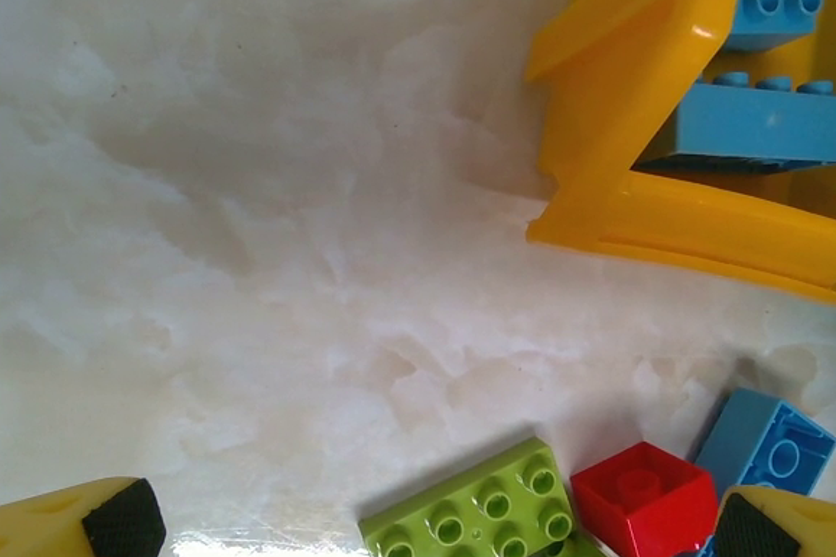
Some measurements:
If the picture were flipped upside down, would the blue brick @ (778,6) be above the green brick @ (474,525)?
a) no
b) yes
a)
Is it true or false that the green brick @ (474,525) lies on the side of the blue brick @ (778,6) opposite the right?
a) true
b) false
a)
